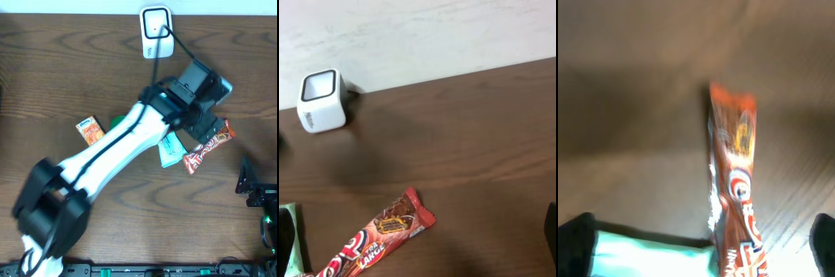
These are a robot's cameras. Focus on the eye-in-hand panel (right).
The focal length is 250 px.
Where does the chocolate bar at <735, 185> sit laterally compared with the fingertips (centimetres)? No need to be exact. Maybe 3 cm to the right.
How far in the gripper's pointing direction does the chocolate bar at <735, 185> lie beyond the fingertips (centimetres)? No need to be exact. Close to 14 cm.
